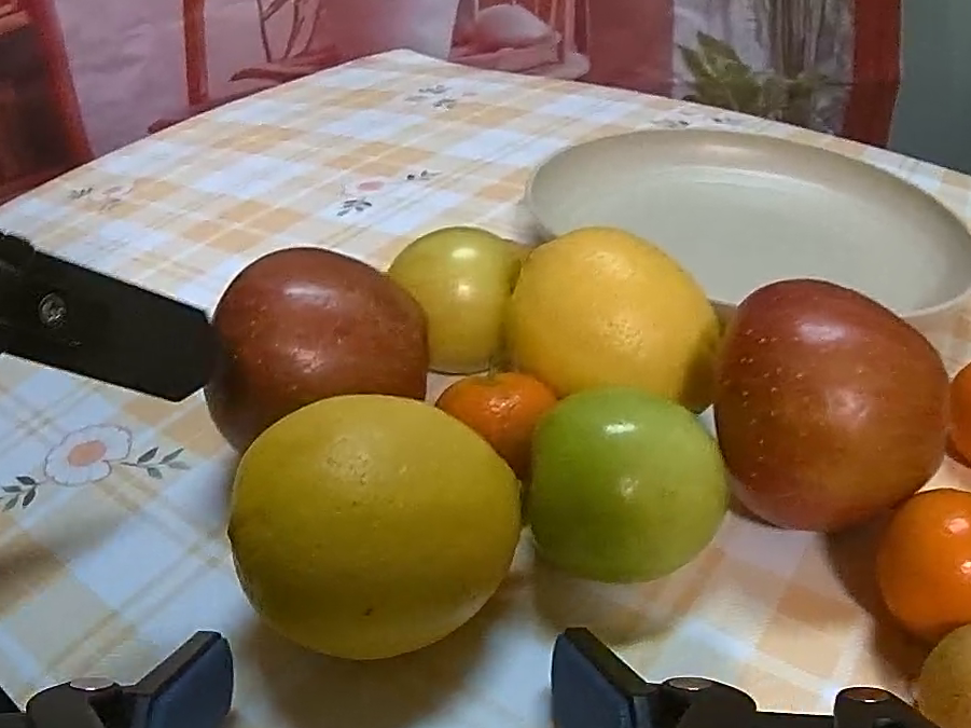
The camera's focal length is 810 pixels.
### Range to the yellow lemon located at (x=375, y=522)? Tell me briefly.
Looks like 15.0 centimetres.

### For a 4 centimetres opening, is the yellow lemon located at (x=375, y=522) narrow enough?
no

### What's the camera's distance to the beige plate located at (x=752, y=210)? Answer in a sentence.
The depth is 33.8 centimetres.

